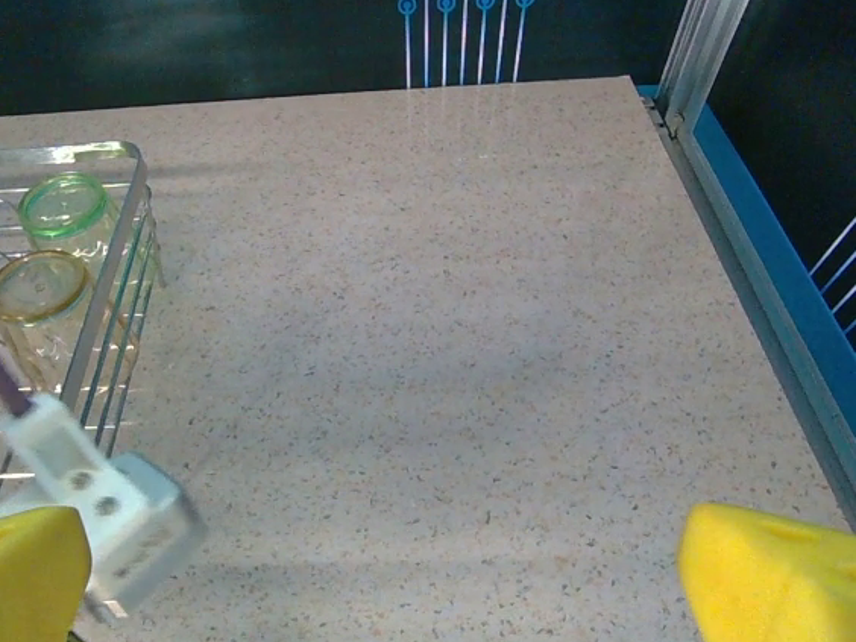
If only the left half of the picture were blacked out, would the orange cup @ column 37, row 287 be mostly blacked out too?
yes
Which border of the frame, left or right, lies furthest from the green cup @ column 69, row 205?
right
Sorting the image centre and the orange cup @ column 37, row 287 by x descending, which comes first, the centre or the object?
the centre
